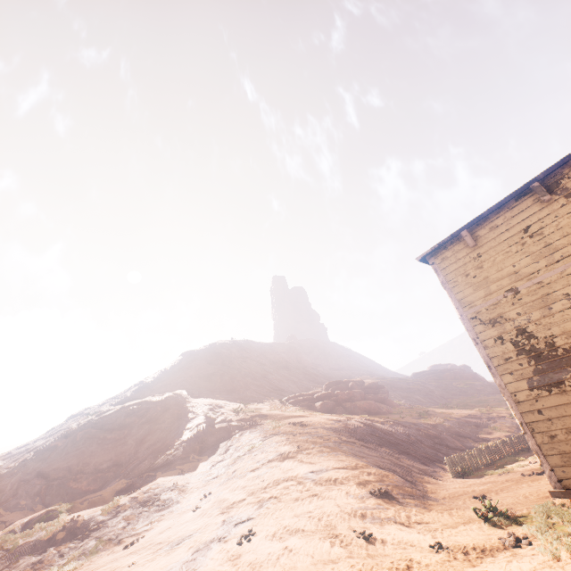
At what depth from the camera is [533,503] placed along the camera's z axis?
8867mm

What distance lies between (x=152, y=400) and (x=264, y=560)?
2570 centimetres

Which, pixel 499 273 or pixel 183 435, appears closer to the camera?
pixel 499 273

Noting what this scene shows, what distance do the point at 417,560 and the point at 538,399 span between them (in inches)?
182

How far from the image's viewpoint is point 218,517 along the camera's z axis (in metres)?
11.2

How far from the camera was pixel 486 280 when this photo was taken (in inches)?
296

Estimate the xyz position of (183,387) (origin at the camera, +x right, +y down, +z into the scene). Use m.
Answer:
(-13.38, 13.38, 37.41)

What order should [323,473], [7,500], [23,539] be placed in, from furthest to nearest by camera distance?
1. [7,500]
2. [23,539]
3. [323,473]

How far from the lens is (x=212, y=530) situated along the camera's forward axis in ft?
33.6

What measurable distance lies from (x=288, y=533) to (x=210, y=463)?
11.9m

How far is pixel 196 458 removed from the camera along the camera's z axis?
65.4 feet

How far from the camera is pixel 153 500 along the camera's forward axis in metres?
15.4

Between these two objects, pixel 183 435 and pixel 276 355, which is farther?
pixel 276 355

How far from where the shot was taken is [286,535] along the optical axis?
838 cm

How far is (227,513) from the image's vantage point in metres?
11.3

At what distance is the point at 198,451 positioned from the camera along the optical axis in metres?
20.9

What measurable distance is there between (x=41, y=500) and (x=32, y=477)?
2914 mm

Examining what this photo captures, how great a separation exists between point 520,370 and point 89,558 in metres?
17.9

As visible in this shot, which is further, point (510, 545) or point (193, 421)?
point (193, 421)

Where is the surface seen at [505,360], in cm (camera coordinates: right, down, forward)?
(533, 183, 692)

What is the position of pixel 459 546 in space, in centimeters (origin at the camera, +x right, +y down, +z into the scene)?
(429, 641, 702)

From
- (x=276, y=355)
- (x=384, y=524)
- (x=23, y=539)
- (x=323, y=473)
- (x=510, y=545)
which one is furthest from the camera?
(x=276, y=355)

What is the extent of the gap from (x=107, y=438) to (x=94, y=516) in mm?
11267
